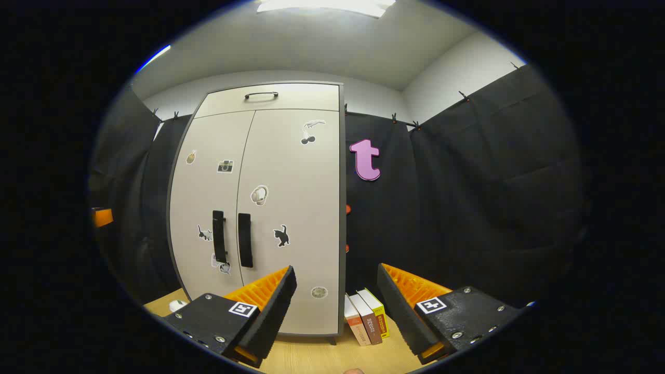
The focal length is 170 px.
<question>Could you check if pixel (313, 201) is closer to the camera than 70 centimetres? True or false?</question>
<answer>true</answer>
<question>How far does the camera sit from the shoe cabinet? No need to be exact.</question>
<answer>38 centimetres</answer>
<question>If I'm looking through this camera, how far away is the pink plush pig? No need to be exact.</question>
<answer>no pink plush pig visible</answer>
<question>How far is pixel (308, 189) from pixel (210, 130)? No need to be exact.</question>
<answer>41 centimetres</answer>
